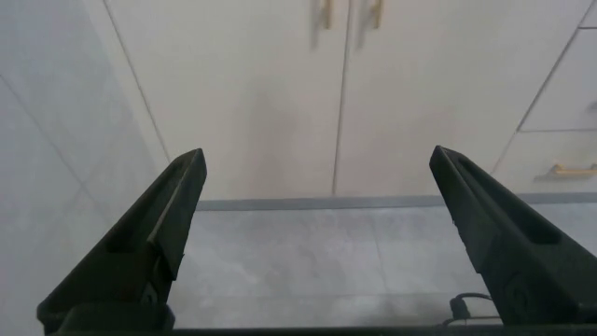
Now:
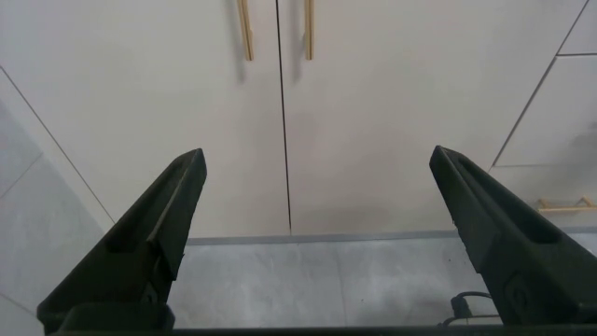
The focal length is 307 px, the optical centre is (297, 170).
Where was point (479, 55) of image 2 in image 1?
[514, 27]
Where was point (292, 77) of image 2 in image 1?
[358, 45]
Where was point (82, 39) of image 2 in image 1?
[191, 9]
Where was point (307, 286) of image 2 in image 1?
[346, 244]
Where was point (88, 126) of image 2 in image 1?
[177, 87]
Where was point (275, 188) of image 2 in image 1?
[328, 148]
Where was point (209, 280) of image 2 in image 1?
[257, 239]
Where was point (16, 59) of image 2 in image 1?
[132, 26]
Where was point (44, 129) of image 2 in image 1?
[140, 89]
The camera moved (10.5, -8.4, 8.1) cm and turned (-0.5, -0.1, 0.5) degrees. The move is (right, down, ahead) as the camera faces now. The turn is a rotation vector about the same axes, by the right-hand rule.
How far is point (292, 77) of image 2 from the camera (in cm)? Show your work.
Match in image 1: (358, 45)
Lens distortion: small
Corrected for the turn = (358, 45) rotated by (0.5, 0.1, -0.5) degrees = (358, 41)
Shift in x = 358 − 292 = 66 px
Pixels from centre = 358 − 297 = 61 px
Depth = (focal length × move right − pixels from centre × move ahead) / shift = (307 × 10.5 − 61 × 8.1) / 66 = (3223.5 − 494.1) / 66 = 2729.4 / 66 = 41.4 cm
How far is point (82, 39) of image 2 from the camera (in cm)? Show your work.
Match in image 1: (191, 9)
Lens distortion: small
Corrected for the turn = (191, 9) rotated by (0.5, 0.1, -0.5) degrees = (190, 7)
Shift in x = 190 − 82 = 108 px
Pixels from centre = 190 − 297 = -107 px
Depth = (focal length × move right − pixels from centre × move ahead) / shift = (307 × 10.5 − (-107) × 8.1) / 108 = (3223.5 − (-866.7)) / 108 = 4090.2 / 108 = 37.9 cm
